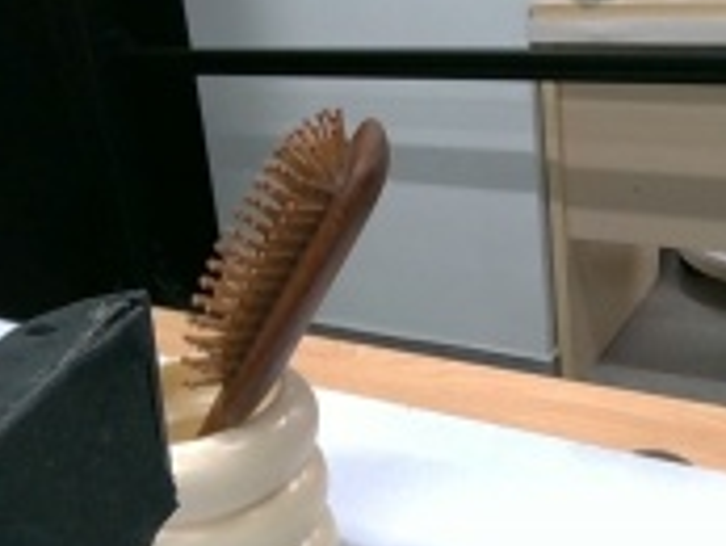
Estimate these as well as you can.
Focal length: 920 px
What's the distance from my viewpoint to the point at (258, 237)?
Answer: That's 35.8 centimeters.
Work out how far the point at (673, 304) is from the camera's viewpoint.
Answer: The camera is 199.0 centimeters from the point at (673, 304).
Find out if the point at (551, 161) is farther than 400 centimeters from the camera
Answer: No
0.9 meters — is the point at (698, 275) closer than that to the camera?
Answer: No
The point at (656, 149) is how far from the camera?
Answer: About 146.2 centimeters.
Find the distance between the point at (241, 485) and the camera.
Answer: Its depth is about 36.7 centimeters.
